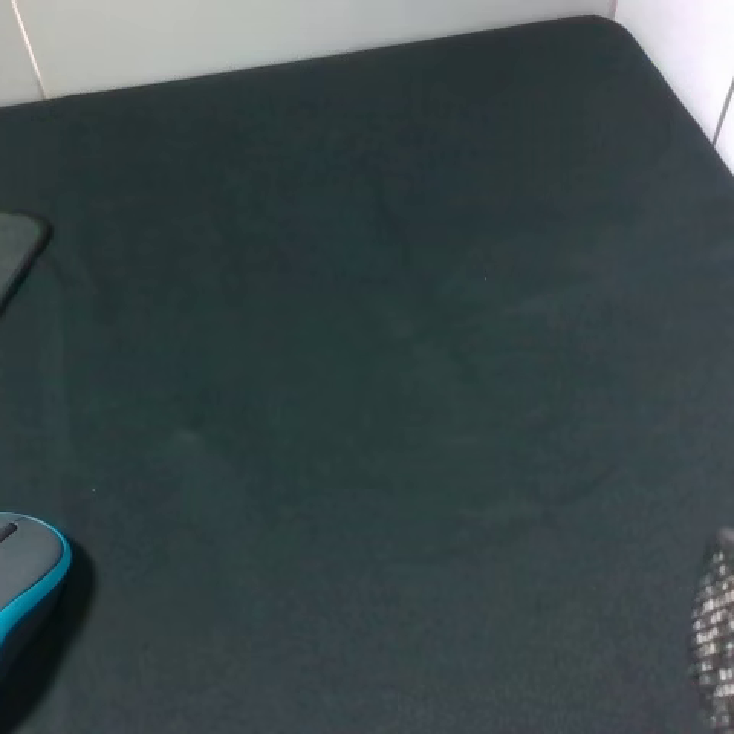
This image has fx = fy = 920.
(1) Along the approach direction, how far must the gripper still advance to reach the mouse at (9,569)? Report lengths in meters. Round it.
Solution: about 0.22 meters
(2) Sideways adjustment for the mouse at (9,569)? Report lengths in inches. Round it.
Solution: left: 5 inches
